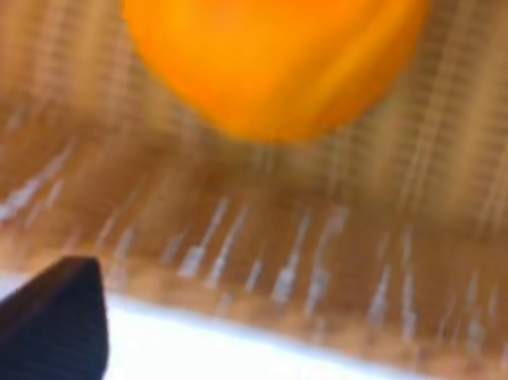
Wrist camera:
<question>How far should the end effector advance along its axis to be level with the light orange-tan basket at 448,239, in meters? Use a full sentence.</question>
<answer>The remaining forward travel before the fingers are even with the light orange-tan basket at 448,239 is 0.093 meters.</answer>
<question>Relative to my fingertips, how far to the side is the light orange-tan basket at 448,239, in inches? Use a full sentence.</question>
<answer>The side offset from the fingertips to the light orange-tan basket at 448,239 works out to 1.3 inches right.</answer>
